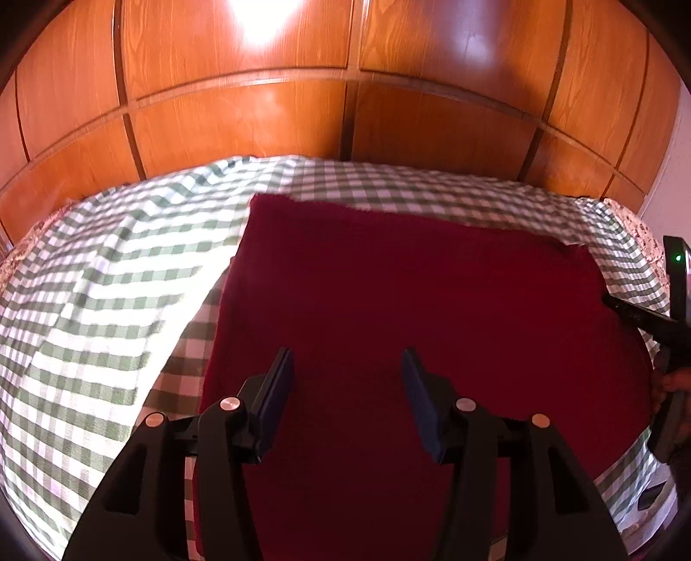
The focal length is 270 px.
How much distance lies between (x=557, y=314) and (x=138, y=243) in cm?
44.3

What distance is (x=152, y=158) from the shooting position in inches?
14.37

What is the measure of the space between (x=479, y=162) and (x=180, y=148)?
0.581 meters

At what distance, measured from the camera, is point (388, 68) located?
309mm

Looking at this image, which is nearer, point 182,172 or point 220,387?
point 220,387

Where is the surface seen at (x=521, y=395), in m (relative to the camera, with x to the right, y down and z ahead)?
(0.123, 0.071, 0.143)

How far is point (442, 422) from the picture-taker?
74 millimetres

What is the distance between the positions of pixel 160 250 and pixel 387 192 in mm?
278

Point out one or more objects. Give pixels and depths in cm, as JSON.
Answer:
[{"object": "red cloth", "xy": [410, 301], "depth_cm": 18.4}]

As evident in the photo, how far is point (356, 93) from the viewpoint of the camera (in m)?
0.345

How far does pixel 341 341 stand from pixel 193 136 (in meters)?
0.450

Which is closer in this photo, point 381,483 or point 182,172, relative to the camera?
point 381,483

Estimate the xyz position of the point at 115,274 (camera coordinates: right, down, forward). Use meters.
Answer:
(-0.246, -0.020, 0.211)

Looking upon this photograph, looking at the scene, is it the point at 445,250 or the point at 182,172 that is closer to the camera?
the point at 445,250

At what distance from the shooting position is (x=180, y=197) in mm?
297

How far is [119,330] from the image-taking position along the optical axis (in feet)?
0.590

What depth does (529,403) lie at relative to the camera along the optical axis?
14.0cm

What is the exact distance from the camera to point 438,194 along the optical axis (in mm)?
333
